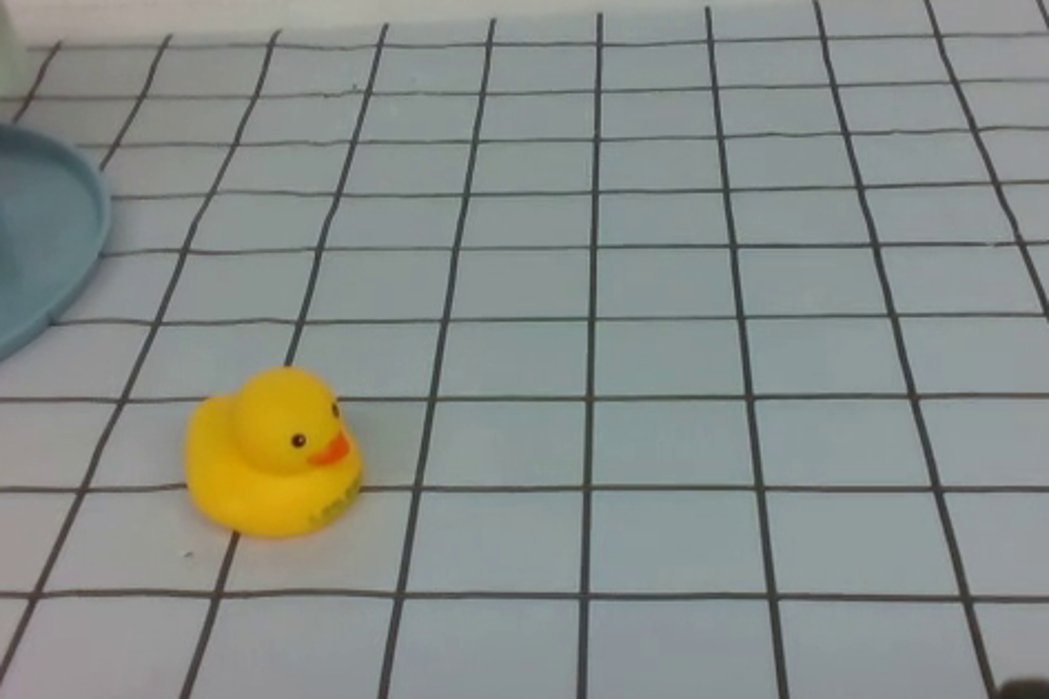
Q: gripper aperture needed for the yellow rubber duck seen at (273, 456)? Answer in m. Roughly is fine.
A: 0.04 m.
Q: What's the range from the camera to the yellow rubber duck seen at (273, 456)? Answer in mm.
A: 295 mm.
